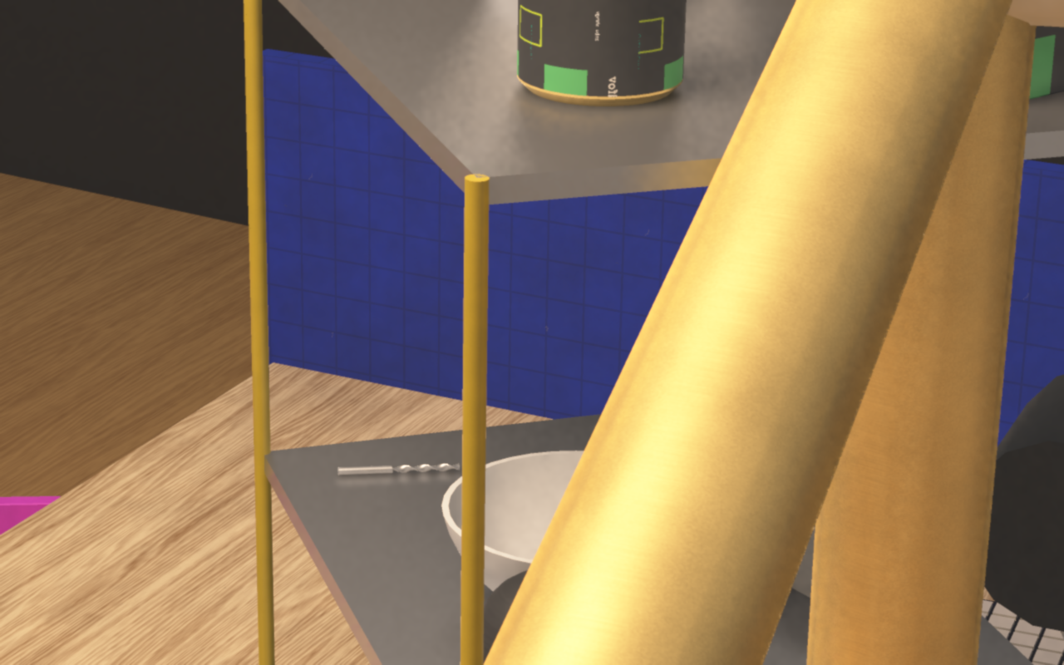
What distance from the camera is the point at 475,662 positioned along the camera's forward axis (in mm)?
969

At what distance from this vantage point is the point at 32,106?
492.2 cm

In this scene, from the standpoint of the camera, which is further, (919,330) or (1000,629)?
(1000,629)

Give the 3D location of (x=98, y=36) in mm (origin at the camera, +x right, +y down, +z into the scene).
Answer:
(-809, -553, 4785)

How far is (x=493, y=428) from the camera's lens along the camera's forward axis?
53.61 inches

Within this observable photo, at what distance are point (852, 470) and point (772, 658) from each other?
25.7cm

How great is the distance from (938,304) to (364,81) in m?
0.29

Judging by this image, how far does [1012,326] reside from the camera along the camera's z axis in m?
1.88

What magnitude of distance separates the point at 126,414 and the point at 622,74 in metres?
3.00

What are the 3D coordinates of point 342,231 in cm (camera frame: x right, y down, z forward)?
(-15.6, -8.3, 210.5)

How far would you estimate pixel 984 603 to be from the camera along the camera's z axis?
5.721 feet

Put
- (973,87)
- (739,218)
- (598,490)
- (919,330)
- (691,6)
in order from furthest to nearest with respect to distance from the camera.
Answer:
(691,6)
(919,330)
(973,87)
(739,218)
(598,490)

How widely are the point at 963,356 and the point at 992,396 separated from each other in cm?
2.5

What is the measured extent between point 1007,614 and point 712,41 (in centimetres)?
75.4

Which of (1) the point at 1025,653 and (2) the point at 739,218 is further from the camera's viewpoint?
(1) the point at 1025,653

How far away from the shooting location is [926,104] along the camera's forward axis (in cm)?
72.8

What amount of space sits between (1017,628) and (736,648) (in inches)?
45.36

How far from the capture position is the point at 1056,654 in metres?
1.68

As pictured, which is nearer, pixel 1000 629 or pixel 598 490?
pixel 598 490

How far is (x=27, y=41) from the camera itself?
487.8 centimetres

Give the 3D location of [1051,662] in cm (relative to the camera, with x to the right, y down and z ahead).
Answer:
(33.7, 21.5, 166.7)

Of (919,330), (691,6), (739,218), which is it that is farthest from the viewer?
(691,6)

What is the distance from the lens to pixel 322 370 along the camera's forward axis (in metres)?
2.16
